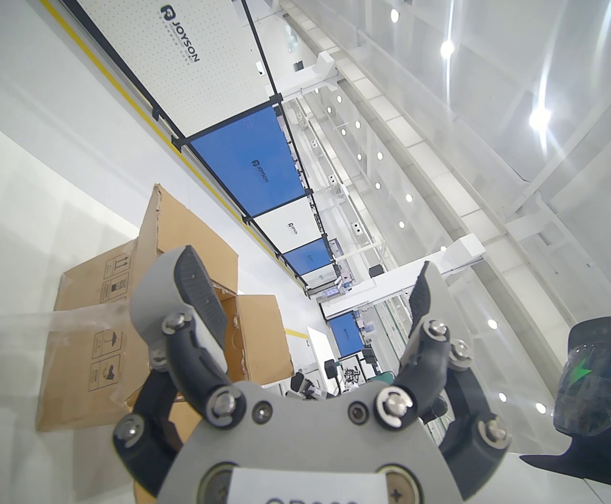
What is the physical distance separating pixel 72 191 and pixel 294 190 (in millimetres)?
3089

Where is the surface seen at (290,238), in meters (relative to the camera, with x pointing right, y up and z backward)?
(-0.361, 0.264, -4.320)

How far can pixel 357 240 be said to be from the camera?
301.23 inches

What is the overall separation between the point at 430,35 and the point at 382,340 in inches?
306.33

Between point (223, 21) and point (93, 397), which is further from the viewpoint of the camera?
point (223, 21)

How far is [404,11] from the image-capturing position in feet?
15.82

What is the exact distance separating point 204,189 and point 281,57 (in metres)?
7.43

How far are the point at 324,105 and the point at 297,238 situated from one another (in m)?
6.51

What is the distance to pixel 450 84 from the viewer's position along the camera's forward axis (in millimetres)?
4722

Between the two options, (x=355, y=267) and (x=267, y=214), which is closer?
(x=267, y=214)

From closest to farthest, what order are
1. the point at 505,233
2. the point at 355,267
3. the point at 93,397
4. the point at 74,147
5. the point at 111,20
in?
the point at 93,397 → the point at 74,147 → the point at 111,20 → the point at 505,233 → the point at 355,267

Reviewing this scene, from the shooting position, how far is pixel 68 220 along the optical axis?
15.83 inches

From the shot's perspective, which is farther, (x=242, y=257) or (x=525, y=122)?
(x=525, y=122)

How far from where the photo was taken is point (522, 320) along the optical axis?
4.65m

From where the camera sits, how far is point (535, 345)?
449.9 cm

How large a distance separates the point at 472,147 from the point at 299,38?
6.91 m

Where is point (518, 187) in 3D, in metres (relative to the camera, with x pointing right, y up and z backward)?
(4.178, 1.307, -4.352)

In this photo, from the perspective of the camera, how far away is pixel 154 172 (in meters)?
1.78

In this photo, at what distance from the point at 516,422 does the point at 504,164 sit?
580.1 centimetres

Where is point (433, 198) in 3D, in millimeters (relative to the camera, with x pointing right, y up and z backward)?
(3252, 1410, -5948)

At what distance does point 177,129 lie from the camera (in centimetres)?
218.8

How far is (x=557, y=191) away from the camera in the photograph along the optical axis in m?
3.78

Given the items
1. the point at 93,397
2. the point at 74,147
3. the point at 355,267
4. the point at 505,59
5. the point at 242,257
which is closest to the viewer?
the point at 93,397
